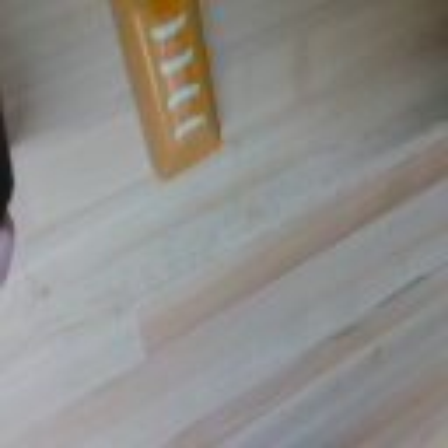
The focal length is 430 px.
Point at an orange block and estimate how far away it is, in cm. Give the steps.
Pixel: (162, 47)
Edge pixels: (134, 91), (209, 72)
Span in the image = sqrt((209 - 134)^2 + (91 - 72)^2) = 77 px
Actual span ≈ 4.7 cm
Distance from the camera = focal length * actual span / span in the image = 430 * 4.7 / 77 = 26.2 cm
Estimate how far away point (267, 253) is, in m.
0.368
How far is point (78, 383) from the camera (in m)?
0.330
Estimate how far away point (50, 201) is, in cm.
28.0
